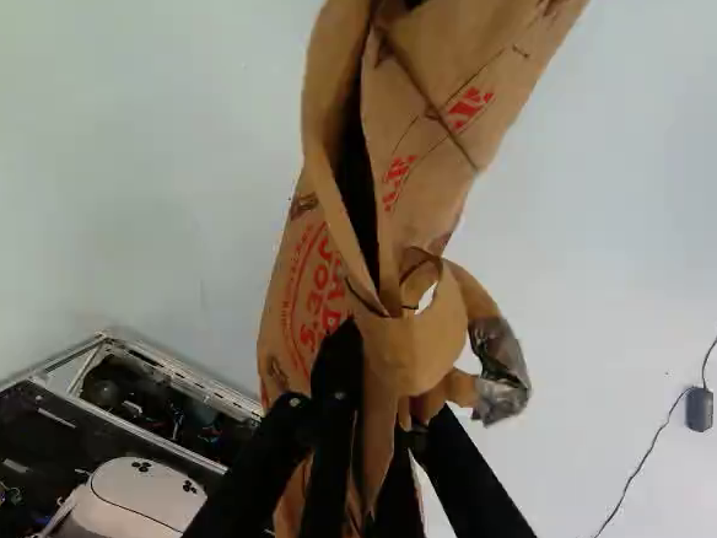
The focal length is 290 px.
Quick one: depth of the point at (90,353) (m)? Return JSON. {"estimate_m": 0.581}
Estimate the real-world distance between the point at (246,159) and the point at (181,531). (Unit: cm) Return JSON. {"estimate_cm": 72.7}
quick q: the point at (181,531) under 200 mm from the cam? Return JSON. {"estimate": false}
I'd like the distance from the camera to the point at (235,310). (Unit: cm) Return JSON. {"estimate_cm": 76.4}
